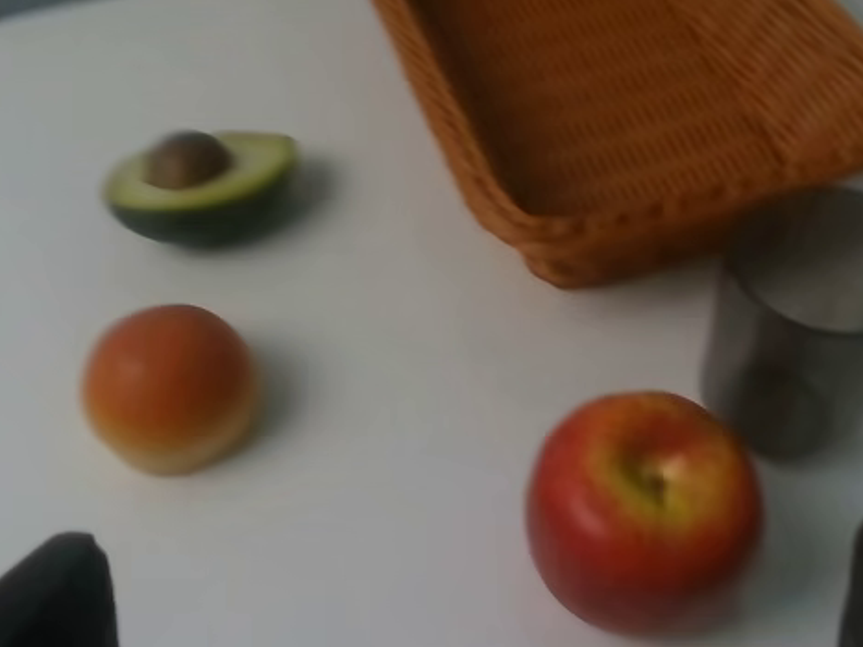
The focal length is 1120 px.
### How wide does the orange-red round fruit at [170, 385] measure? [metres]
0.068

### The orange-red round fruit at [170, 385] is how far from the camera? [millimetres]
425

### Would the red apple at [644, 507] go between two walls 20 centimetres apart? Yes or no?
Yes

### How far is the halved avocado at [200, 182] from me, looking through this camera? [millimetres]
504

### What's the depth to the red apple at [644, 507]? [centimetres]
36.1

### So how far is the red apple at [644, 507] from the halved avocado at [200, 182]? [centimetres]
25.1

